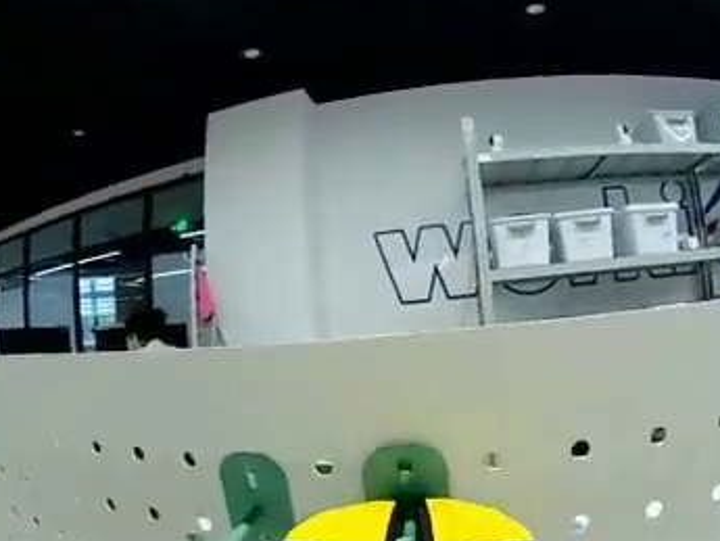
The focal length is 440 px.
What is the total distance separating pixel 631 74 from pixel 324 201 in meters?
2.364

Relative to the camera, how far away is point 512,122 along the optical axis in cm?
261.4

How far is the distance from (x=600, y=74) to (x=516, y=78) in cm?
62.4

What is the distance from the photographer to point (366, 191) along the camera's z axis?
9.170 ft

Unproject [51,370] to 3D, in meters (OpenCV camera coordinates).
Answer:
(-0.138, 0.041, 0.157)

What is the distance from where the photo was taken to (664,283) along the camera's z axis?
2262 mm

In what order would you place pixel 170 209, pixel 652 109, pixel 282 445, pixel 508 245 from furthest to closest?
pixel 170 209
pixel 652 109
pixel 508 245
pixel 282 445

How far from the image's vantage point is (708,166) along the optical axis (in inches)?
80.21

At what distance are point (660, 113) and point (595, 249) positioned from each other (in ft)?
3.079

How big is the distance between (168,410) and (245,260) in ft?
8.633

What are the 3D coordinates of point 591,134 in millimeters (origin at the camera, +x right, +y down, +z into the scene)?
(1469, -899, 2480)

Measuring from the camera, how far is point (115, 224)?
3732 millimetres

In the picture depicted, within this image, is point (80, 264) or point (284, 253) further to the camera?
point (80, 264)

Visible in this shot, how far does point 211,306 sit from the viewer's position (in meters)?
2.564

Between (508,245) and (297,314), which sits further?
(297,314)

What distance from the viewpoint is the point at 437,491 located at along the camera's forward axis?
4.50 inches

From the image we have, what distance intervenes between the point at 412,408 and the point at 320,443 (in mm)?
30

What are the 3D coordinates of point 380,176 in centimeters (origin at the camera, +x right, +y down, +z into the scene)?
(12.8, -60.0, 278.3)

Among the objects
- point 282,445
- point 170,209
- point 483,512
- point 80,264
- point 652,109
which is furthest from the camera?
point 80,264

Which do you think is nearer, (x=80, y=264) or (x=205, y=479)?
(x=205, y=479)

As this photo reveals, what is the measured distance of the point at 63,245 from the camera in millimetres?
3899

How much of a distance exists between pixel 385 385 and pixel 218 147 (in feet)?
9.859

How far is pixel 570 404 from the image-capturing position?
110mm
